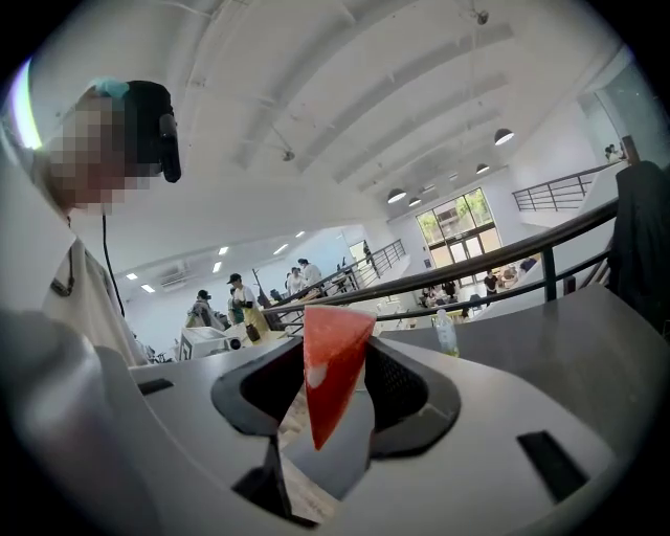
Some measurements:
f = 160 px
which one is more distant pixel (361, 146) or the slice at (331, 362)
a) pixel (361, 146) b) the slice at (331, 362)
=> a) pixel (361, 146)
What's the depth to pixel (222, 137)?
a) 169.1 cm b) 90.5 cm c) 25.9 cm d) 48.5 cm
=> a) 169.1 cm
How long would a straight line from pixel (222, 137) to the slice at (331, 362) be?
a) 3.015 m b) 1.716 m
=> a) 3.015 m
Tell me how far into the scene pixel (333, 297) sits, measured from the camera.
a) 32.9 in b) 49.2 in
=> b) 49.2 in
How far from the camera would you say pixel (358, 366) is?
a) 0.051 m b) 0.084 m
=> b) 0.084 m
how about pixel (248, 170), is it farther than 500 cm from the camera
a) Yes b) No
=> b) No
